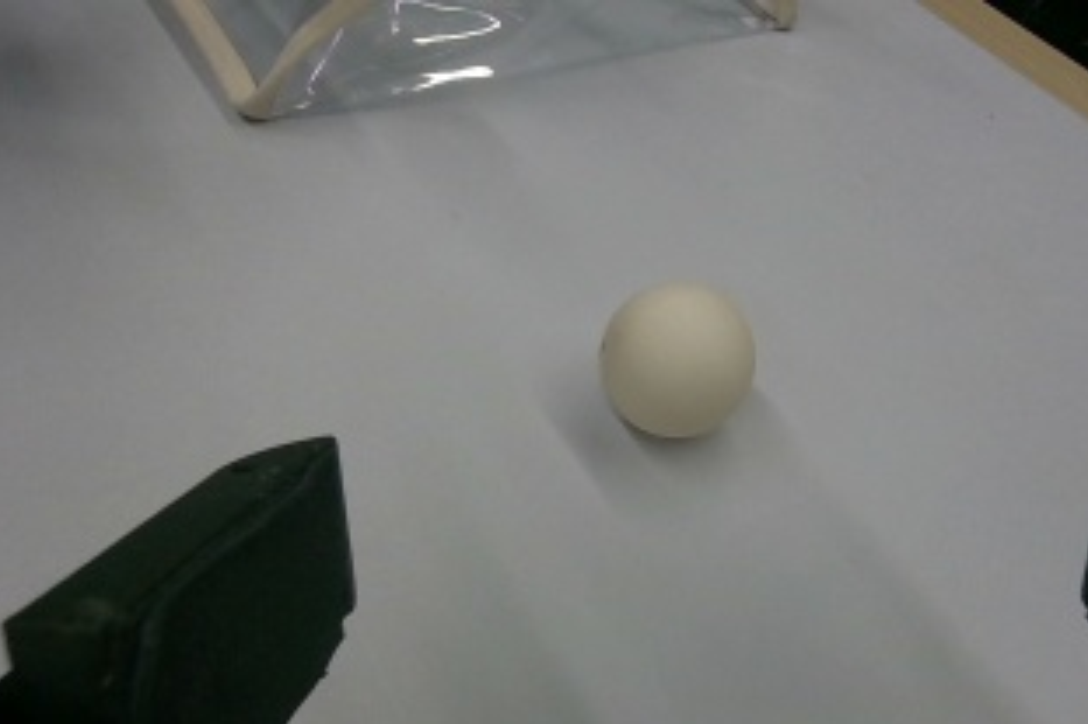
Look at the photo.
Length of the straight line joining the ball near (x=676, y=362) and the bag near (x=439, y=43)? Round it.
=> 20 centimetres.
How wide should I open the fingers to get around the ball near (x=676, y=362)? Round it.
=> 4 centimetres.
